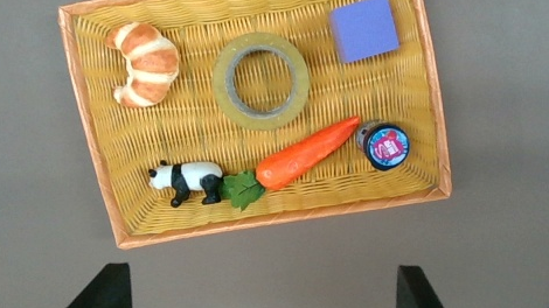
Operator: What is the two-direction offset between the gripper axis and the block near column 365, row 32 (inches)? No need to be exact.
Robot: Right by 3 in and up by 5 in.
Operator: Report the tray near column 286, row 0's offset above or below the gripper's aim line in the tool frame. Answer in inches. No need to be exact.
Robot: Up by 7 in.
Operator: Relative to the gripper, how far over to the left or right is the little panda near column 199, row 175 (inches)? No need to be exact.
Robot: Left by 4 in.
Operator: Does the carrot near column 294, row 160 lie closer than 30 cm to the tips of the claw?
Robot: No.
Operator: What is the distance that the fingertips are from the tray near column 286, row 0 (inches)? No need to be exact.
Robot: About 17 in.
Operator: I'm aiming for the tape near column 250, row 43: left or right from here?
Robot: Left.
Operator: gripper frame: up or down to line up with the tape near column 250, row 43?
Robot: Up.
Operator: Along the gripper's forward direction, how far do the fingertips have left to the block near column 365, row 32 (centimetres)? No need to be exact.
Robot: About 34 cm.
